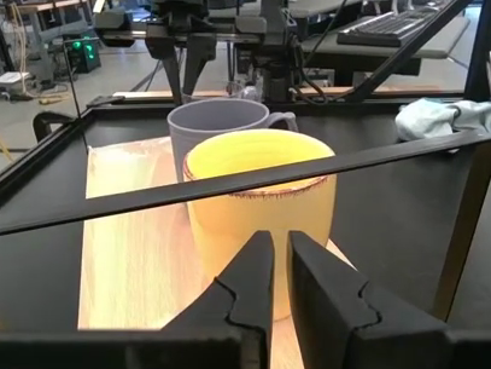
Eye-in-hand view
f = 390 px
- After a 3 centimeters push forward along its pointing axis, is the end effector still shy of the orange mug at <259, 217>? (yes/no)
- Yes.
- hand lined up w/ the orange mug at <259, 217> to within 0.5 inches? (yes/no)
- No.
